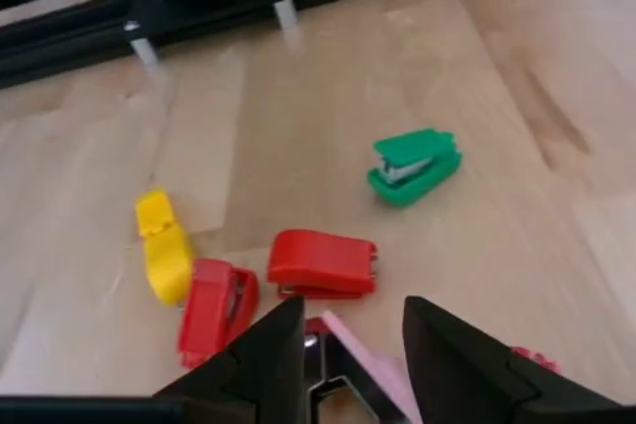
the green stapler near (416, 166) in-plane fingertip correction:
Right: 3.1 cm, up: 2.5 cm.
the red stapler near (323, 263) forward offset from the fingertips along the gripper's pointing direction:
4.1 cm.
approach-axis distance from the jaw tips to the pink staple remover:
1.7 cm.
approach-axis distance from the jaw tips to the green stapler near (416, 166):
7.3 cm.
left-right and up-down from the gripper's centerline to the pink staple remover:
Right: 0.4 cm, down: 2.5 cm.
the red stapler near (323, 263) sideways correction:
Left: 0.7 cm.
